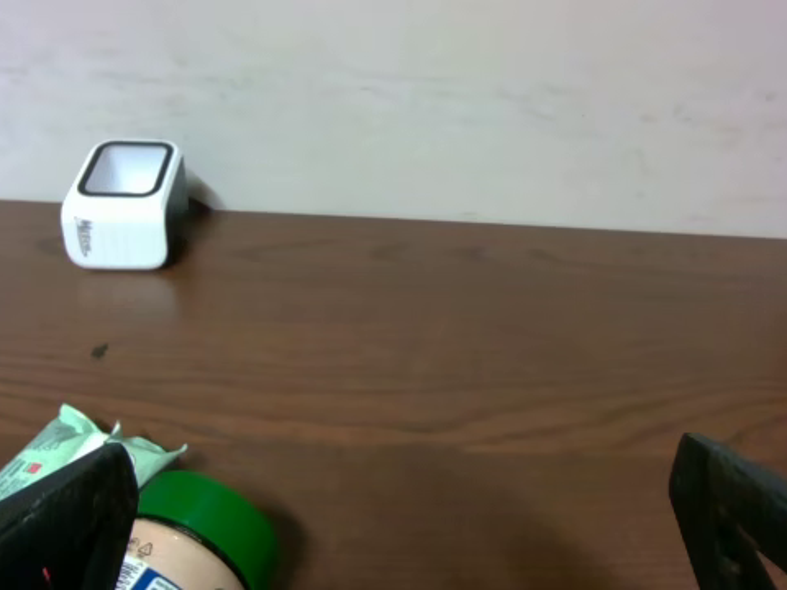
As seen in the photo, from the gripper the green-and-white packet seen at 72,436 is off to the left.
direction to move the green-and-white packet seen at 72,436 to reach the jar seen at 204,543, left or right: right
Toward the green-and-white packet seen at 72,436, the jar seen at 204,543 must move in the image in this vertical direction: up.
